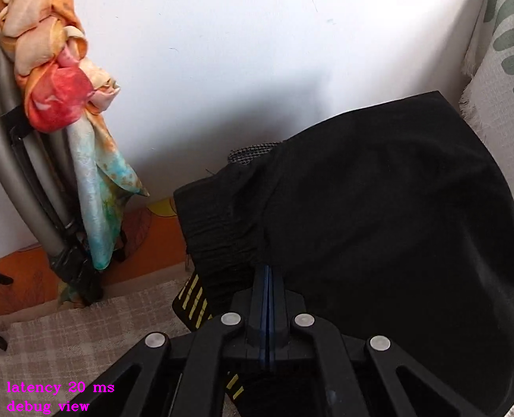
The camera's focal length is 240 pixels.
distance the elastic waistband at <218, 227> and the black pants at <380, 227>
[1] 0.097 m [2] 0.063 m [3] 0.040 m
[1]

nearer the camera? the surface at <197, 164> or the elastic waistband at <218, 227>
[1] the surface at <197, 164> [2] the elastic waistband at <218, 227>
[2]

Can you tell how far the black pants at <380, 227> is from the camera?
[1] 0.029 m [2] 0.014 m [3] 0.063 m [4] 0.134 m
[4]

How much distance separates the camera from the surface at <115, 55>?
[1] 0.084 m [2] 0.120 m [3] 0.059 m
[2]

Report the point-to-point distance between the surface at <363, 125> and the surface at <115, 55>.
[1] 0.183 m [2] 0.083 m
[1]

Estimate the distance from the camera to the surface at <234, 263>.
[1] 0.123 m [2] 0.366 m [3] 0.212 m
[1]

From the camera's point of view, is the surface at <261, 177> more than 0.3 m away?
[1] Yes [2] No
[2]

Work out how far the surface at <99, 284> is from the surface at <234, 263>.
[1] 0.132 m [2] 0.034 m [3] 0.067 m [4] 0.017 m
[1]

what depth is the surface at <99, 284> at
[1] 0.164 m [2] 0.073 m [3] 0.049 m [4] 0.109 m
[1]

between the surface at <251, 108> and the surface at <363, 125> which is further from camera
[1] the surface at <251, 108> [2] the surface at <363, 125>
[1]

